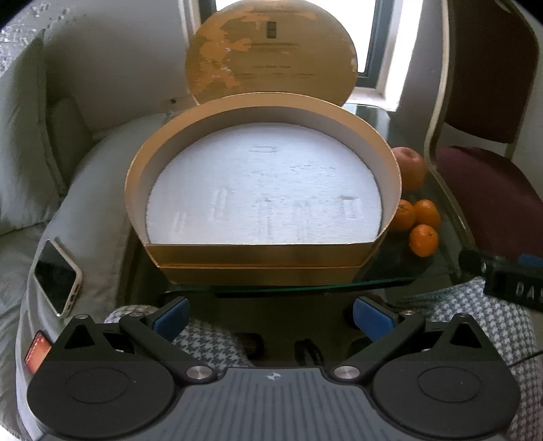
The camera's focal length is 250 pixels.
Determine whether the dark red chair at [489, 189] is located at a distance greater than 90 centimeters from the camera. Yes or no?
No
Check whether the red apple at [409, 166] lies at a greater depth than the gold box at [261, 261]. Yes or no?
Yes
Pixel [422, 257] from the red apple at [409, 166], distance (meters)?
Around 0.138 meters.
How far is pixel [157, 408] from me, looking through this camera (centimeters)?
Around 4.2 centimeters.
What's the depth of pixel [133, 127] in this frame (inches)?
17.9 inches, roughly.
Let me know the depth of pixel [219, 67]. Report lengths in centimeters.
Depth: 42.5 centimeters.
